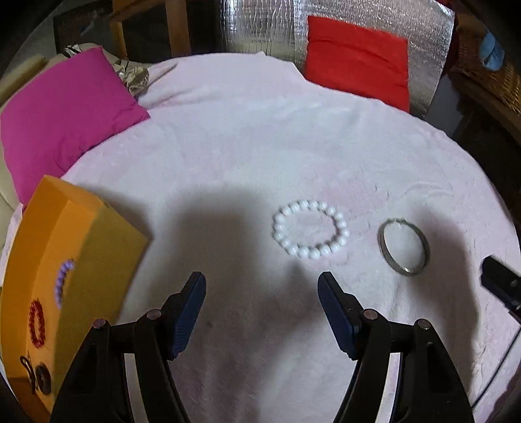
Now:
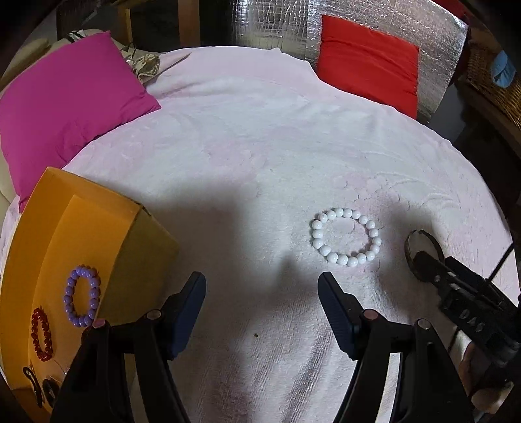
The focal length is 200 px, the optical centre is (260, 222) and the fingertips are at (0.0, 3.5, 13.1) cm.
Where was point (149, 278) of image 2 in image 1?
[118, 269]
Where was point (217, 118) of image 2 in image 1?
[198, 124]
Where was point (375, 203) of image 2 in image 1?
[347, 194]
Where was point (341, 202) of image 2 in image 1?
[307, 194]
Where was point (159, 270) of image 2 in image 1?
[126, 260]
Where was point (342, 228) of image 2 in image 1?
[306, 220]
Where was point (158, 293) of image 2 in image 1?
[126, 283]
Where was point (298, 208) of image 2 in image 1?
[261, 202]
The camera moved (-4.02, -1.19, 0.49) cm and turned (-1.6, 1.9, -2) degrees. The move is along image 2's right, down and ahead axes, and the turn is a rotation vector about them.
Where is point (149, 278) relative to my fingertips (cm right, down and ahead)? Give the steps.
Match in image 1: (118, 269)
Lens distortion: too large to triangulate
Estimated depth ≈ 11.2 cm
Right of the camera ≈ -7.2 cm
Down from the camera ≈ 3.6 cm
From the fingertips = (right, down, depth) - fingertips = (-7.2, 3.6, 11.2) - (0.0, 3.5, 13.1) = (-7.2, 0.1, -1.9) cm
Between the fingers? no
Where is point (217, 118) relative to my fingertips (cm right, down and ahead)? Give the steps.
Match in image 1: (198, 124)
Lens distortion: too large to triangulate
Estimated depth ≈ 28.0 cm
Right of the camera ≈ -6.7 cm
Down from the camera ≈ -16.4 cm
From the fingertips = (right, down, depth) - fingertips = (-6.7, -16.4, 28.0) - (0.0, 3.5, 13.1) = (-6.7, -19.9, 14.9) cm
Between the fingers? no
